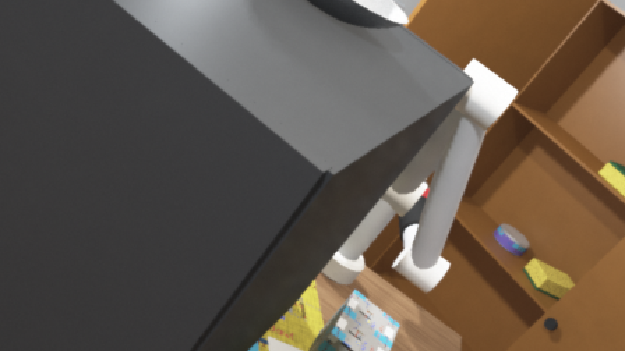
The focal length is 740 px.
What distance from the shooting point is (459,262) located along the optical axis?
200.6 centimetres

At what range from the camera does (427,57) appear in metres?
0.740

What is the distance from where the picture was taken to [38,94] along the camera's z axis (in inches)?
15.56

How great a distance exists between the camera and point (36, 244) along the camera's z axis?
1.371ft

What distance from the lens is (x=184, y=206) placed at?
0.378 m

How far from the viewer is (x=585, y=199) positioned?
1.820 metres

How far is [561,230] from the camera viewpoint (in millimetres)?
1847
